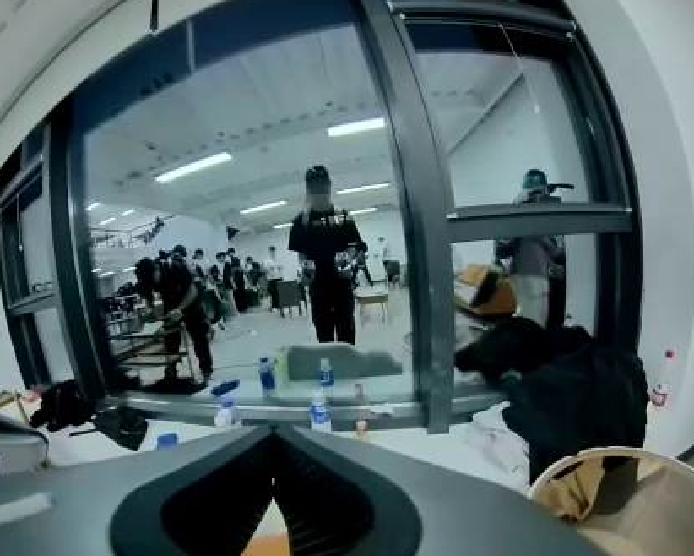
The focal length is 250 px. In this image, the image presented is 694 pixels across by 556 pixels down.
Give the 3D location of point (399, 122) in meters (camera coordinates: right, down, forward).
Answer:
(0.181, -0.485, 0.772)

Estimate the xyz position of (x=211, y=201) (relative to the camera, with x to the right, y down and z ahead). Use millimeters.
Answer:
(-2743, -1676, 4792)

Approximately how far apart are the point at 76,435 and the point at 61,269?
2.763 feet

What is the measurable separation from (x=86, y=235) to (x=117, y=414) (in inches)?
39.13

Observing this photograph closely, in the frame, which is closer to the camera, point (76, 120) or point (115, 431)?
point (115, 431)

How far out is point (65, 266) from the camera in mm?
799

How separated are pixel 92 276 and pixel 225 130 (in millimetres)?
2622

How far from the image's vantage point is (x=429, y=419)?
2.565ft

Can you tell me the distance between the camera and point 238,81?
2039 millimetres

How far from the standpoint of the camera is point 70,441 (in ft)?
1.804

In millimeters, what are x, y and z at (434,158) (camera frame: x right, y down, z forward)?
(262, -343, 729)

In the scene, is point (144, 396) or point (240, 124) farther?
point (240, 124)

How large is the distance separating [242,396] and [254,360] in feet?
5.894

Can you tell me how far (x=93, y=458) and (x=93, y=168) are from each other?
3.777 m

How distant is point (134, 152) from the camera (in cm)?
243.7

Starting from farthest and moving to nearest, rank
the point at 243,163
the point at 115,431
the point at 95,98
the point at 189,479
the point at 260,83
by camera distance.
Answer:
the point at 243,163
the point at 260,83
the point at 95,98
the point at 115,431
the point at 189,479

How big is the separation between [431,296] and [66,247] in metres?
1.666

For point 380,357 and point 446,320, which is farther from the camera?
point 380,357

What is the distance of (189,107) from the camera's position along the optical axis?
212.3 centimetres

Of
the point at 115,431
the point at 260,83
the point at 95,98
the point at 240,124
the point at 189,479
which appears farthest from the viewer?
the point at 240,124

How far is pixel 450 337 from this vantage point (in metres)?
0.762

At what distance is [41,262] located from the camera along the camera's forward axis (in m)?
0.908

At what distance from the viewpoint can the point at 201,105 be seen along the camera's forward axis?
7.145 feet
